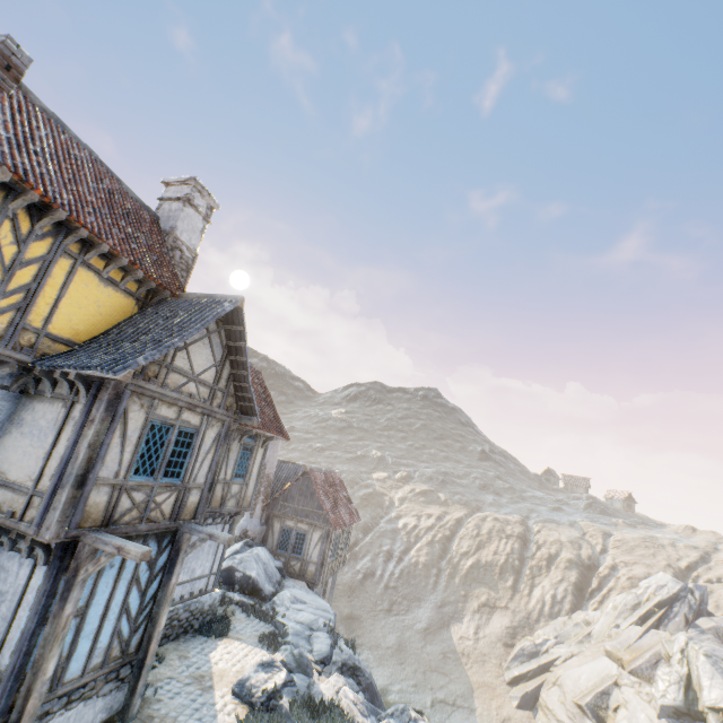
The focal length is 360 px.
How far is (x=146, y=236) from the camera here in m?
10.6

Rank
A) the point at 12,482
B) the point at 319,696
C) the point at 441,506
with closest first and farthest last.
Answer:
the point at 12,482, the point at 319,696, the point at 441,506

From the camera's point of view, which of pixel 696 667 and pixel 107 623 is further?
pixel 696 667

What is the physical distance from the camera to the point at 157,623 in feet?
28.0

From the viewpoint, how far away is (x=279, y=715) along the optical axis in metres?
8.85

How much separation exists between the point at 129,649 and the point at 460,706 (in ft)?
98.7

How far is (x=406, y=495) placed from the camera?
214 feet

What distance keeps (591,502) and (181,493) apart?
8845 cm

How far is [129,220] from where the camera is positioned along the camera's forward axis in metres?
10.1

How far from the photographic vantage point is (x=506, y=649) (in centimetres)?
3353

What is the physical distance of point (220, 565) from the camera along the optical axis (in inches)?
545

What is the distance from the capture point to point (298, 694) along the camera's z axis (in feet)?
31.6

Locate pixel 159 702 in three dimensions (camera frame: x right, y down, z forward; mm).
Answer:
(-4942, 8347, 8859)

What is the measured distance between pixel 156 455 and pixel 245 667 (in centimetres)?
770

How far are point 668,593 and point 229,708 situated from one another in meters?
35.5

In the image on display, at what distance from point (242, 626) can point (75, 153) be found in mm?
16054

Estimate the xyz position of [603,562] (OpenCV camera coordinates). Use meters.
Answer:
(31.06, 25.71, 46.34)

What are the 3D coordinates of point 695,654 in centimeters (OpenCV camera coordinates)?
(2081, 1827, 2253)

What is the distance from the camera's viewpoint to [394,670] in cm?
3070

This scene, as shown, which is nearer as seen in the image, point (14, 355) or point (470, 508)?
point (14, 355)

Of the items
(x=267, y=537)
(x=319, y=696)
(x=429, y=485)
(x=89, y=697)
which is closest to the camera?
(x=89, y=697)

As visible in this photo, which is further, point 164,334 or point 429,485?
point 429,485

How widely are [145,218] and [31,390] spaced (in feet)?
20.6
